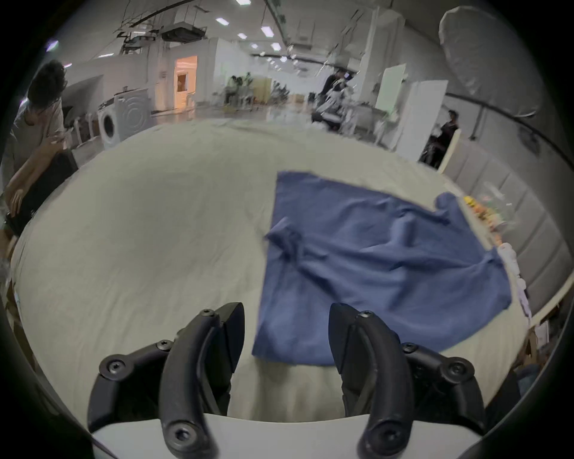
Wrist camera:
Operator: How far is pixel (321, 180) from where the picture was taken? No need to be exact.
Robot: ~0.28 m
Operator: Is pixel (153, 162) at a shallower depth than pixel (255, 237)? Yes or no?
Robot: no
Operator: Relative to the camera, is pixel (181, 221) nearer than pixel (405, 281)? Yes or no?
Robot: no
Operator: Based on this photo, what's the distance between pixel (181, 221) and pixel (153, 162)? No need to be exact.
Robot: ~0.26 m
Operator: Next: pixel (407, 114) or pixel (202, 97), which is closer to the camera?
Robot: pixel (407, 114)
